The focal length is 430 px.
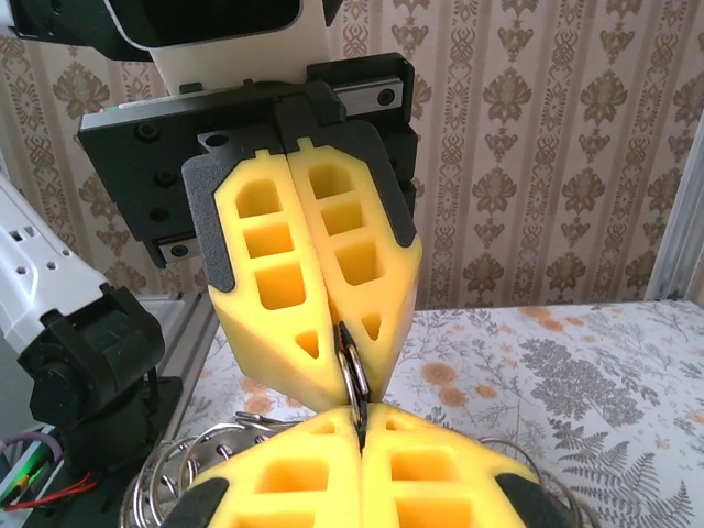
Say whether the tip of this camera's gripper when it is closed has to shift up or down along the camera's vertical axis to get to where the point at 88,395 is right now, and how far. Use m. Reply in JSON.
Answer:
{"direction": "down", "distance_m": 0.057}

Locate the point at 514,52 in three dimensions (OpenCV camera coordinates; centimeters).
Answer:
(21.4, -28.5, 57.3)

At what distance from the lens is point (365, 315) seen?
9.9 cm

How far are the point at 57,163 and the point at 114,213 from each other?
0.313 feet

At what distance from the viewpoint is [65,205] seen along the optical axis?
603mm

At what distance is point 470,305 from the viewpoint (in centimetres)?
72.3

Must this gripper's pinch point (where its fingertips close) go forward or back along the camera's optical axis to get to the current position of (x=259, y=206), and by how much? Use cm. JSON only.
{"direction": "forward", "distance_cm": 2.0}

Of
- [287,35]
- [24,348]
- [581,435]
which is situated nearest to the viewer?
[287,35]

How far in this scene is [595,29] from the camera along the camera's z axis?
0.569 meters

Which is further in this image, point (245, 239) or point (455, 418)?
point (455, 418)

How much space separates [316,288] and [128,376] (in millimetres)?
283

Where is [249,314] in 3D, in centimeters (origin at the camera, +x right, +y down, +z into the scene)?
(-2.3, 1.1, 9.5)

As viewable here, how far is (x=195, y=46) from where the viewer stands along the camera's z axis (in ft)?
0.375

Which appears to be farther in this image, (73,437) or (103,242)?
(103,242)

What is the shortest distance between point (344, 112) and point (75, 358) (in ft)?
0.890

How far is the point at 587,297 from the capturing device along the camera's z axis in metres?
0.736

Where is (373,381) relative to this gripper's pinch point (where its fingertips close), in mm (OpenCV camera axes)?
(3, -9, 2)

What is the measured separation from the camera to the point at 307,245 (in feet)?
0.335

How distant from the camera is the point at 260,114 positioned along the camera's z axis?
0.124 metres

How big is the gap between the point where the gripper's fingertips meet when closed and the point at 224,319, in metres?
0.039

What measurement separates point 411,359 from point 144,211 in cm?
42.4

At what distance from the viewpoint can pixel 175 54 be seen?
11.5 cm

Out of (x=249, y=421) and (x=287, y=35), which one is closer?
(x=287, y=35)

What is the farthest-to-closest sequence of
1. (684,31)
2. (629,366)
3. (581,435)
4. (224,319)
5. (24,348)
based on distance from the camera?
(684,31)
(629,366)
(581,435)
(24,348)
(224,319)

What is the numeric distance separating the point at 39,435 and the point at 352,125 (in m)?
0.453

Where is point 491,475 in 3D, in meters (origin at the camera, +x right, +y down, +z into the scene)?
(0.020, 0.031, 0.062)

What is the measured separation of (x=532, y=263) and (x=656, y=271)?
0.219m
